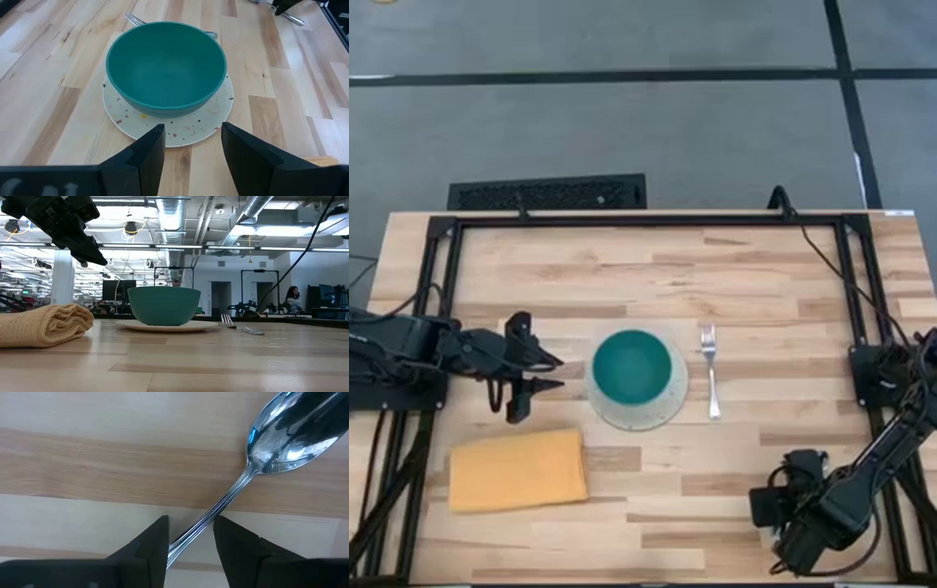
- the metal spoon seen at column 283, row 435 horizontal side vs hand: right
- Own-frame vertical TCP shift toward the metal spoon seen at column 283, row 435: up
